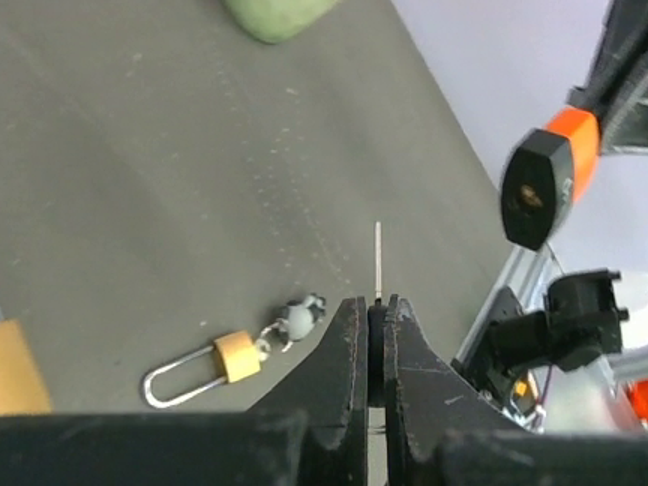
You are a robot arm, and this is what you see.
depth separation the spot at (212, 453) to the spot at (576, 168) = 18.0cm
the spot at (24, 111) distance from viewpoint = 35.7cm
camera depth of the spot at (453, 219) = 71.2cm
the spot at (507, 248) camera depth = 80.4cm
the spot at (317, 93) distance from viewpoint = 58.8cm
